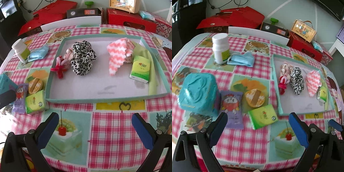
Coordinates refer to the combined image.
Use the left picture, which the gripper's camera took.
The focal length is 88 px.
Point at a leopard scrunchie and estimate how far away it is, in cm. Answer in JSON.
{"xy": [83, 58], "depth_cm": 20.1}
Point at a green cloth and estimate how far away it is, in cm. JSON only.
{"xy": [152, 67], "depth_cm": 18.9}
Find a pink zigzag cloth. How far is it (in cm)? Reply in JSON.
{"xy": [119, 54], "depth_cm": 20.1}
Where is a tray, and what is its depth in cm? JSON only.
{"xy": [93, 100], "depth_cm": 17.1}
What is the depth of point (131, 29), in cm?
33.9
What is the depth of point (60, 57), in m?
0.200
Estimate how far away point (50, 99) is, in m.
0.165
